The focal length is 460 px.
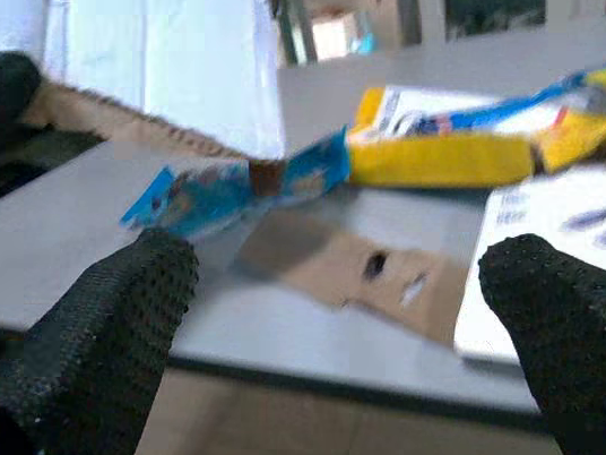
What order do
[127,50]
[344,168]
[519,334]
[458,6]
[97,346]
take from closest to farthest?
[97,346]
[519,334]
[127,50]
[344,168]
[458,6]

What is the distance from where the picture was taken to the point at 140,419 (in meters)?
0.08

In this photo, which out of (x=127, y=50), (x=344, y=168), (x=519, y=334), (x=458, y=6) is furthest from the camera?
(x=458, y=6)

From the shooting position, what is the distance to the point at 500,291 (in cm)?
9.3

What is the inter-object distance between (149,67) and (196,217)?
129 mm

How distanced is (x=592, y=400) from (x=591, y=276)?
0.02 metres

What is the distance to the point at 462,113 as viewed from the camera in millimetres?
321

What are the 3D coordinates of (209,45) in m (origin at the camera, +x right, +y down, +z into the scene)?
(-0.051, -0.099, 0.244)

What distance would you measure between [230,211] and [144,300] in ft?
0.84

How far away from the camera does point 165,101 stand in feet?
0.72

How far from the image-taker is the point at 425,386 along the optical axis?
0.18 metres

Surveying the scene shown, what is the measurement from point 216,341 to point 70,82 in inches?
5.51

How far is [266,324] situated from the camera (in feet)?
0.78

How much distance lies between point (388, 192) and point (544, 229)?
127 millimetres

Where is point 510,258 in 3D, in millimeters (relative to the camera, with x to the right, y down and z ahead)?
(41, 6, 88)

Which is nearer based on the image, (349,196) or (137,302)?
(137,302)

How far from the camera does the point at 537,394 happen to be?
82 millimetres

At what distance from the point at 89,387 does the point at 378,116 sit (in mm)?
357

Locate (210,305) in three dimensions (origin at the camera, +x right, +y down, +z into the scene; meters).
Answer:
(-0.053, 0.044, 0.263)

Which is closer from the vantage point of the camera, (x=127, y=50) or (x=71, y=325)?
(x=71, y=325)

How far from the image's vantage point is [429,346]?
0.647 feet

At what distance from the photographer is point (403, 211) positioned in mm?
295

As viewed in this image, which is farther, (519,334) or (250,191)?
(250,191)
